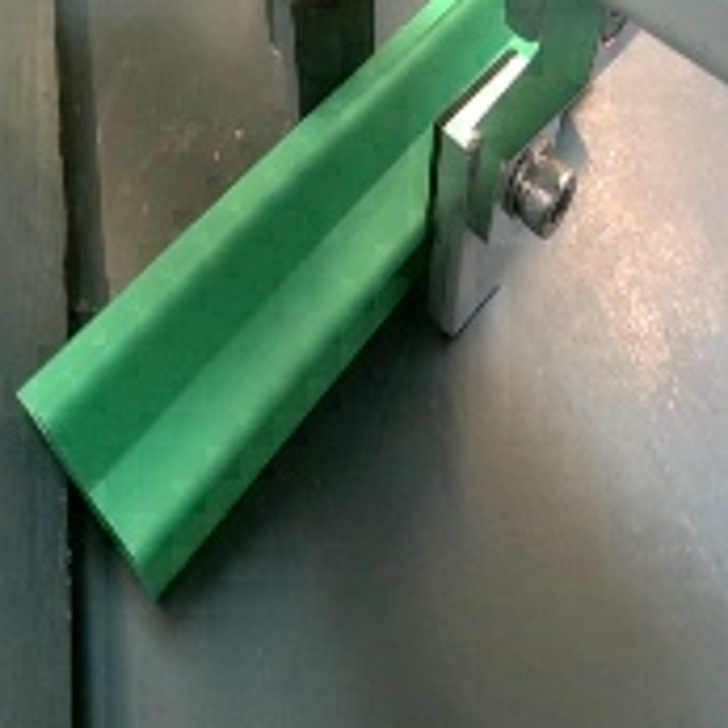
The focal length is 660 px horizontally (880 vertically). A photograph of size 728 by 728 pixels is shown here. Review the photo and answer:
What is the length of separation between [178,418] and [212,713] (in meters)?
0.04

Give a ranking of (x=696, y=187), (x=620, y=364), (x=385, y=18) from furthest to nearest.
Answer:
(x=385, y=18) > (x=696, y=187) > (x=620, y=364)

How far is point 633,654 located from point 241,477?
0.232 feet

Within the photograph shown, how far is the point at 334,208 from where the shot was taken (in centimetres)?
13.0

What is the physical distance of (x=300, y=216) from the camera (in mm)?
124

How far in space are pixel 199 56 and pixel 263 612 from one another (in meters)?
0.12

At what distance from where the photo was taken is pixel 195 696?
10.8 cm

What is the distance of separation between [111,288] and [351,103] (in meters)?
0.06

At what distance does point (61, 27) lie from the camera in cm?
18.7

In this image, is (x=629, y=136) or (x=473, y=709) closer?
(x=473, y=709)

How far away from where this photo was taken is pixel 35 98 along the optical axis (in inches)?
5.89

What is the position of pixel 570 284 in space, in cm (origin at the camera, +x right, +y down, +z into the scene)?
(4.6, -1.4, 14.7)

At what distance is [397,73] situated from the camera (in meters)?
0.14

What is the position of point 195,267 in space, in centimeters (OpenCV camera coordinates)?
(-2.8, -1.2, 11.1)

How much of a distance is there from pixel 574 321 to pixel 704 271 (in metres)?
0.03

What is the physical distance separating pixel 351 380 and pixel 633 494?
57mm

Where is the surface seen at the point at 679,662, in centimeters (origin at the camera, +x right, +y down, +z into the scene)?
(5.3, 3.8, 11.1)

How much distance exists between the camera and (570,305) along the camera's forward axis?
14.4cm

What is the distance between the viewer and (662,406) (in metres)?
0.13

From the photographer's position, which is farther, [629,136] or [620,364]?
[629,136]

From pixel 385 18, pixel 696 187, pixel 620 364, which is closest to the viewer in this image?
pixel 620 364

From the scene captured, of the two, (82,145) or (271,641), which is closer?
(271,641)

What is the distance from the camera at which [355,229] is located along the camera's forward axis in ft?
0.43
